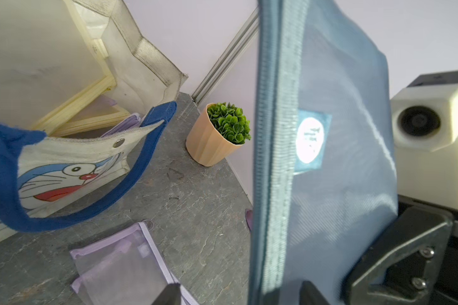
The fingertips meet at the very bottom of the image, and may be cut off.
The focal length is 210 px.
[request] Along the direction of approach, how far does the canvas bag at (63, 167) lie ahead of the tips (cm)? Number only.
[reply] 10.8
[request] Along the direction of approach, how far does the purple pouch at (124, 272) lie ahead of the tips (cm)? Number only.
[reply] 16.5
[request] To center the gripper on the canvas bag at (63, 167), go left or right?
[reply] left
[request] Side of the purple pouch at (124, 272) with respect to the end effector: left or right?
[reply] left
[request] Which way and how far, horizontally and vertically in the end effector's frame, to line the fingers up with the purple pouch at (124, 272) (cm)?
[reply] left 17.0 and down 18.6
